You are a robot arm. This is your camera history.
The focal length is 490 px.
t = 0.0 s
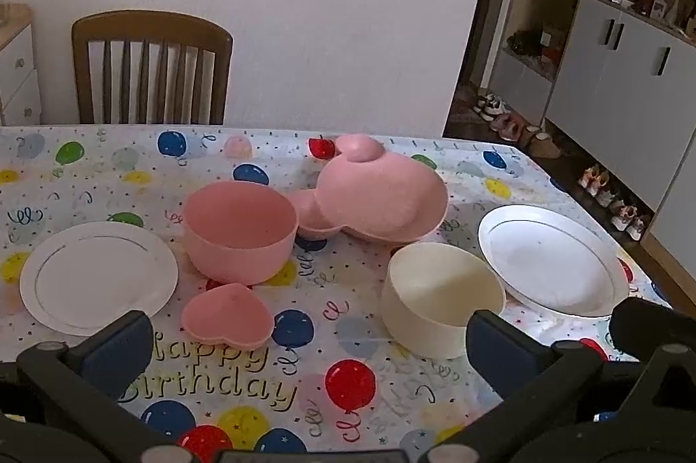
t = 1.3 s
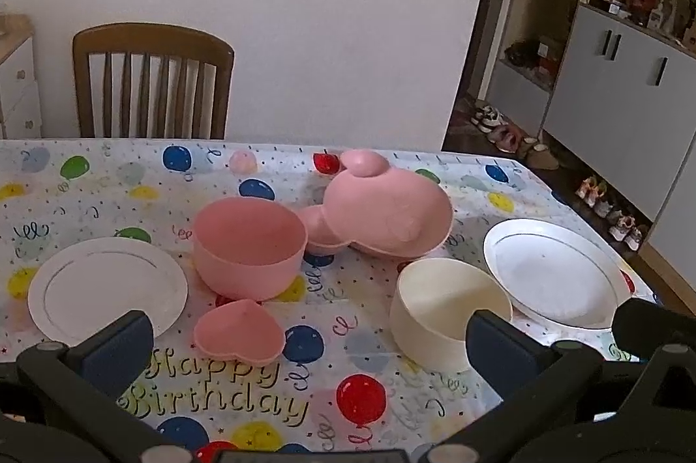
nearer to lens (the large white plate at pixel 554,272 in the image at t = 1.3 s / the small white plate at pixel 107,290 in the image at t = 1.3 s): the small white plate
